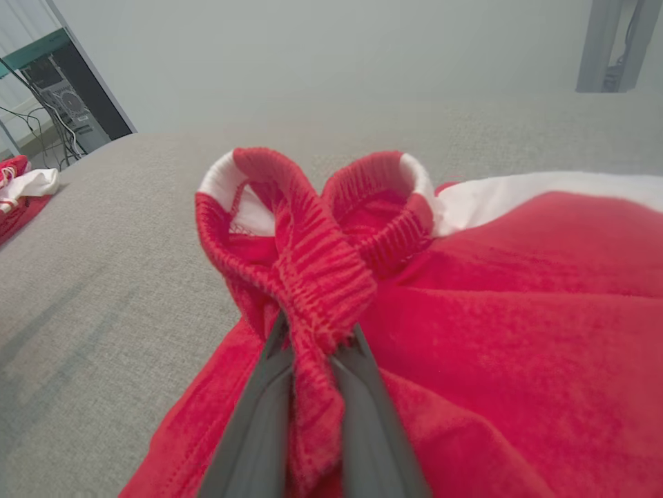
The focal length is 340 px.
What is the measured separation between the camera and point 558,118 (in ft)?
0.729

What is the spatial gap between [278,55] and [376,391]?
0.691 metres

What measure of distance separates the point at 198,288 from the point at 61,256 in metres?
0.159

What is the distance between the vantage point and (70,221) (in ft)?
0.975

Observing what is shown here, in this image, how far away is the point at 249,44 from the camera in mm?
643

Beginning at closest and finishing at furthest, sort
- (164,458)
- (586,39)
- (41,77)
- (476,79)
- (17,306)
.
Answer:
(164,458)
(17,306)
(586,39)
(476,79)
(41,77)

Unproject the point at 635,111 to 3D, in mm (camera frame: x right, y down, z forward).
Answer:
(178, -81, 210)

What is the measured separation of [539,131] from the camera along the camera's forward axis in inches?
8.49

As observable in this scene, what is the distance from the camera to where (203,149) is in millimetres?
341

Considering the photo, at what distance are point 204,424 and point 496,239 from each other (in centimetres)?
11.7

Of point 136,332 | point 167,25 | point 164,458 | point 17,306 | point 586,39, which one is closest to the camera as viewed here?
point 164,458

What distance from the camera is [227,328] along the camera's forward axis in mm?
153

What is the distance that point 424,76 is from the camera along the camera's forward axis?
1.861 ft

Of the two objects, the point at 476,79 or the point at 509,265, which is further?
the point at 476,79

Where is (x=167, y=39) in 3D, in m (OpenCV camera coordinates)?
(-0.334, -0.424, 0.699)

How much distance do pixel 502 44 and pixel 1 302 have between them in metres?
0.637

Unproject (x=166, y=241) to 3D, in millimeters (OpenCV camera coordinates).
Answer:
(-111, -5, 223)

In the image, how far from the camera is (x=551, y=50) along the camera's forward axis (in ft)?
1.586

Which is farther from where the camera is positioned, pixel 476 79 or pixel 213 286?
pixel 476 79

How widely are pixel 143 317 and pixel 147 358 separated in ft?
0.096

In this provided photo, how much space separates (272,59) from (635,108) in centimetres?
58.5

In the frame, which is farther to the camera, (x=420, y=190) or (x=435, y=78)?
(x=435, y=78)

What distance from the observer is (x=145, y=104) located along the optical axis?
847 millimetres
